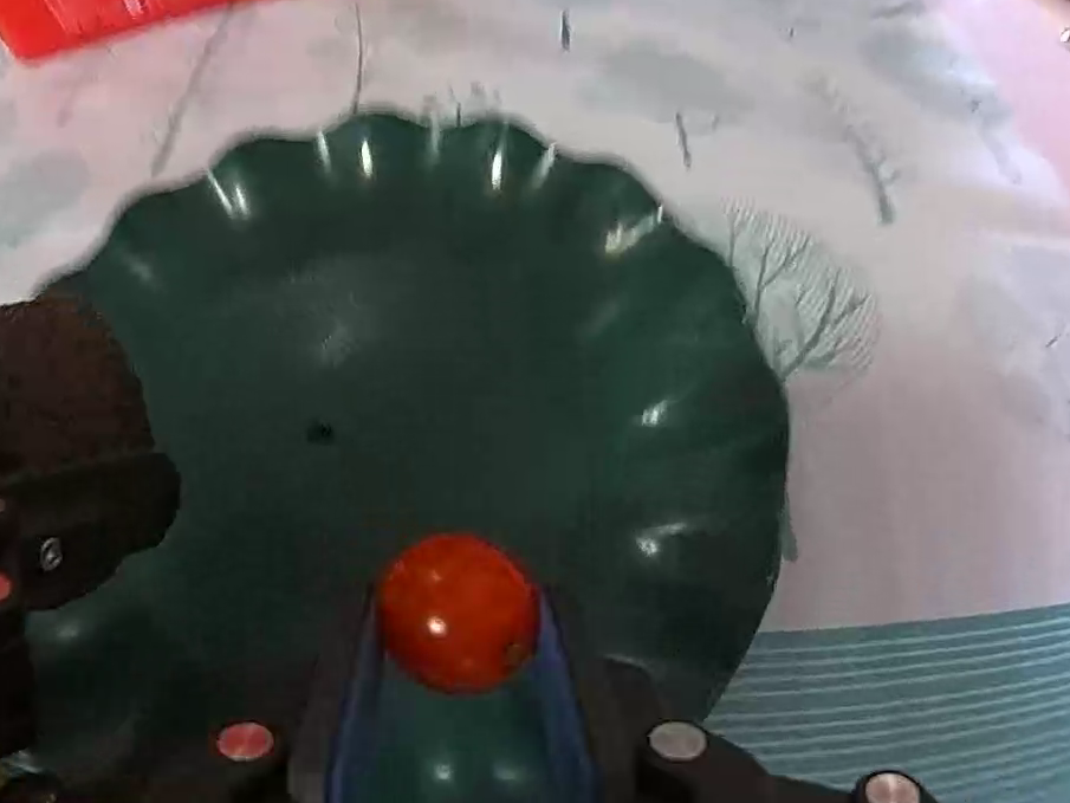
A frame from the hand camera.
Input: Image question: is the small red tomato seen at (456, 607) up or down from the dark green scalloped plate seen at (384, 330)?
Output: down
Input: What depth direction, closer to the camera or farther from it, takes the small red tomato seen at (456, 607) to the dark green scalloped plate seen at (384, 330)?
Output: farther
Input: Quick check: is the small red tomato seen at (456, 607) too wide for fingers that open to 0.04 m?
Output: no
